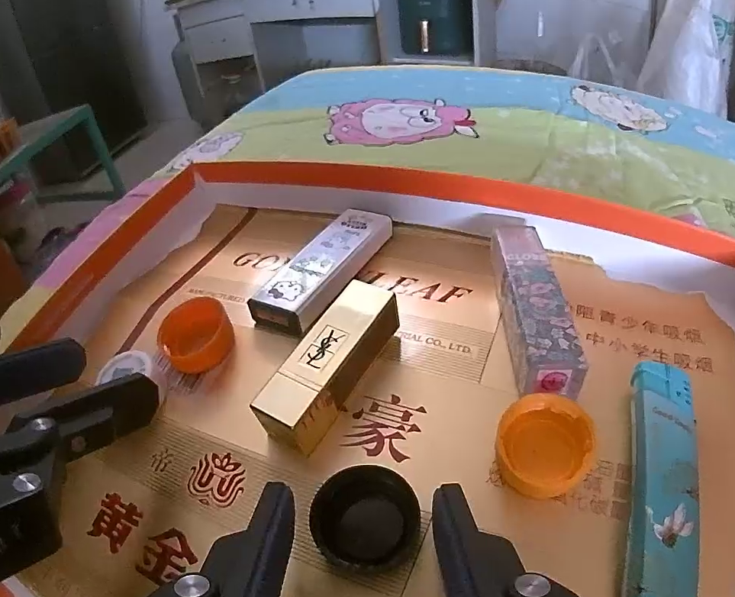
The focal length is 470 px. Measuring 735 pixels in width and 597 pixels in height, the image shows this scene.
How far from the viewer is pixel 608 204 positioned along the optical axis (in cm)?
17.9

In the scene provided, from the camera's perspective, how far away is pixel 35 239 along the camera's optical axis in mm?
1505

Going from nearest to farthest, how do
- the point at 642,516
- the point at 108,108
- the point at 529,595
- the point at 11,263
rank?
the point at 529,595 → the point at 642,516 → the point at 11,263 → the point at 108,108

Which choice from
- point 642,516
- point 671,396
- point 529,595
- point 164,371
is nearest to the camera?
point 529,595

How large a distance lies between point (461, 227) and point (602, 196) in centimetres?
9.9

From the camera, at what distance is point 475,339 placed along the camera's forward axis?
0.169m

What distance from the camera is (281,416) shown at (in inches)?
5.25

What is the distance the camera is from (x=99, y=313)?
20.9 cm

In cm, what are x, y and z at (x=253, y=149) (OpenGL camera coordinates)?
(-8.6, 11.6, -34.3)

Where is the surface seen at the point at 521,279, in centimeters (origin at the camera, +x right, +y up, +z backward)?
(5.5, 0.8, -16.4)

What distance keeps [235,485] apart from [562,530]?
10.2cm

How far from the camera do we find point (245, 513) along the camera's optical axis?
0.131 meters

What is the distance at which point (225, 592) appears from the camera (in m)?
0.071

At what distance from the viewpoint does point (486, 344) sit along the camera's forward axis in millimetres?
167

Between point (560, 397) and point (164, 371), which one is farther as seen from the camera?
point (164, 371)

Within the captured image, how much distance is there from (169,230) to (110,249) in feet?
0.132

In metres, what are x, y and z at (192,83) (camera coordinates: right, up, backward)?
(-0.806, 1.041, -1.958)

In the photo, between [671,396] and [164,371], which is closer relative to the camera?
[671,396]

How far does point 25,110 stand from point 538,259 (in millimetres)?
2568

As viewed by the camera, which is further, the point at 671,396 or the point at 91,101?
the point at 91,101

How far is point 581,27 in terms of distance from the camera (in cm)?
148.0

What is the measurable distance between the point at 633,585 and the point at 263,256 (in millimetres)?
205

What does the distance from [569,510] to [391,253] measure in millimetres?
134
